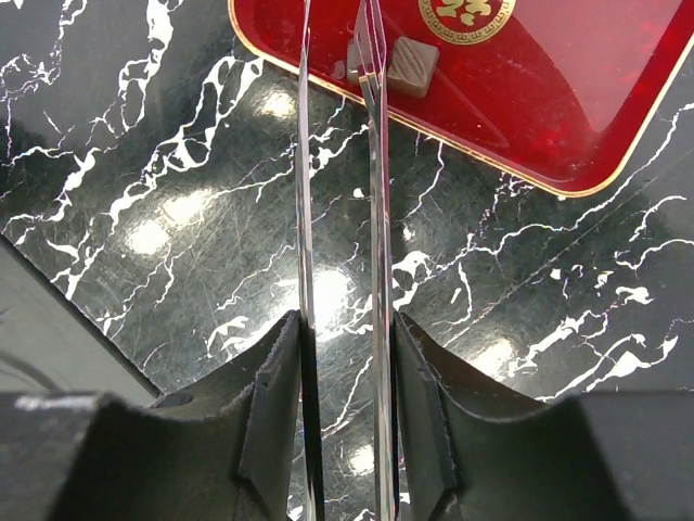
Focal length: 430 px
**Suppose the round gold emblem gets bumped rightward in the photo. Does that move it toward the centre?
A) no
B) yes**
A

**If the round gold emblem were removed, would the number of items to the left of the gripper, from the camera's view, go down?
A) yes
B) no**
B

